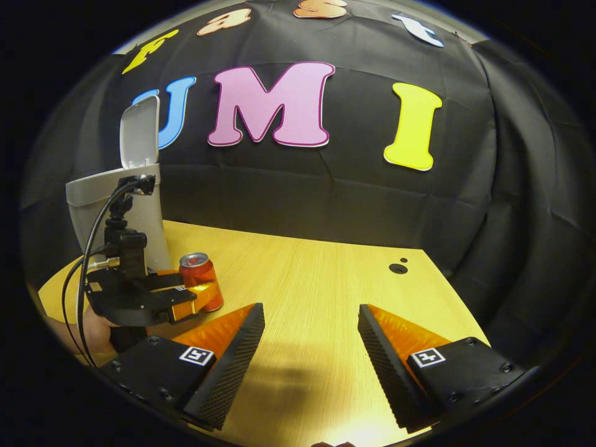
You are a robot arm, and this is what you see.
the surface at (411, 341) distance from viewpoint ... 3.0 inches
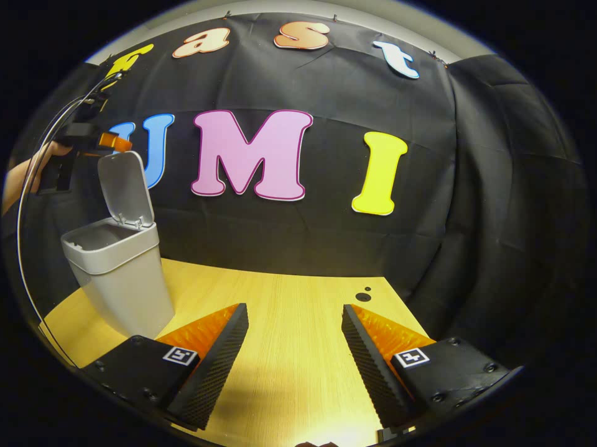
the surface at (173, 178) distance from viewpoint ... 20.1 inches
